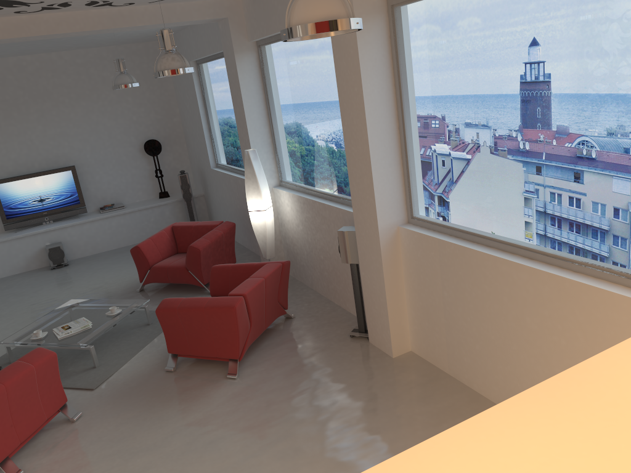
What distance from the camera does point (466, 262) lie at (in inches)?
157

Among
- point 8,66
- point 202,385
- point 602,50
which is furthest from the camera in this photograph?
point 8,66

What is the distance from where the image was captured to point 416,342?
4897 millimetres

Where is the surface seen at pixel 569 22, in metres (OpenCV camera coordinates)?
(1.35, -1.14, 2.91)

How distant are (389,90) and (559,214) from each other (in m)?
1.73

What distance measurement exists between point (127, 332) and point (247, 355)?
1.75 meters

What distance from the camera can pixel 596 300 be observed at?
306cm

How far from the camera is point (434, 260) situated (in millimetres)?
4333

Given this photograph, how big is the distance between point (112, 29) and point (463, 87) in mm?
4105

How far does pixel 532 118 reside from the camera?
3289 mm

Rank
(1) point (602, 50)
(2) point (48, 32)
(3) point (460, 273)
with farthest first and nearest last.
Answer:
1. (2) point (48, 32)
2. (3) point (460, 273)
3. (1) point (602, 50)

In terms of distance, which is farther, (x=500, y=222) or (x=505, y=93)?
(x=500, y=222)

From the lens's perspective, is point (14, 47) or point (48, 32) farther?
point (14, 47)

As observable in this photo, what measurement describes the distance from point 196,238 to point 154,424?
11.6ft

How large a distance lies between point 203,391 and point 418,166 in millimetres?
2697

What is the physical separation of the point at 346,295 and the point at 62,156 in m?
6.54

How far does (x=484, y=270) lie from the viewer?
3.83m

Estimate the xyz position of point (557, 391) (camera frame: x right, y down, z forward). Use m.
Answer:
(0.58, 0.37, 1.32)

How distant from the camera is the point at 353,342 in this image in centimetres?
532

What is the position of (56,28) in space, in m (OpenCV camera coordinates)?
(-2.68, -2.16, 5.66)

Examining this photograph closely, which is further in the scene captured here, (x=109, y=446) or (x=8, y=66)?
(x=8, y=66)

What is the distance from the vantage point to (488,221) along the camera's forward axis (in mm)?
3853

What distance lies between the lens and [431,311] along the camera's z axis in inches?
180
